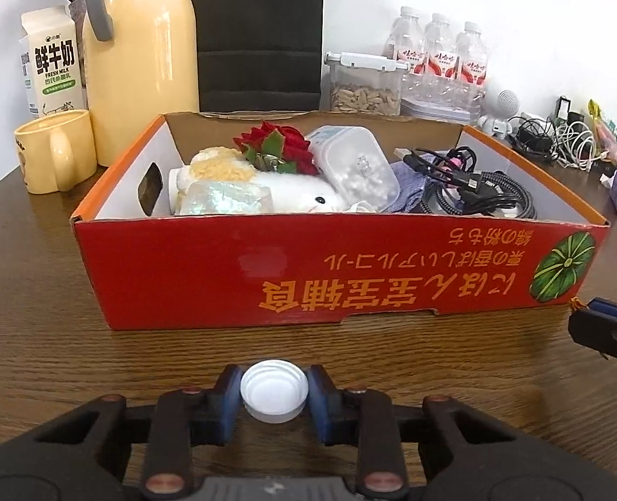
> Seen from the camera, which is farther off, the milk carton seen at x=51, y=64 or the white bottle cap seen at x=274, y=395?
the milk carton
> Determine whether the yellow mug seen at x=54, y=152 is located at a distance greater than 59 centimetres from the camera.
nope
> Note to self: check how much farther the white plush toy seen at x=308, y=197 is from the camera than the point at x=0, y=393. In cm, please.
10.4 centimetres
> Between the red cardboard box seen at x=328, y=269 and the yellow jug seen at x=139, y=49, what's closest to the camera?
the red cardboard box
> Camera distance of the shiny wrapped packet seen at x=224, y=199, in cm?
18.8 centimetres
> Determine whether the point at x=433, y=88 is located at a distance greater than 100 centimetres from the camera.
nope
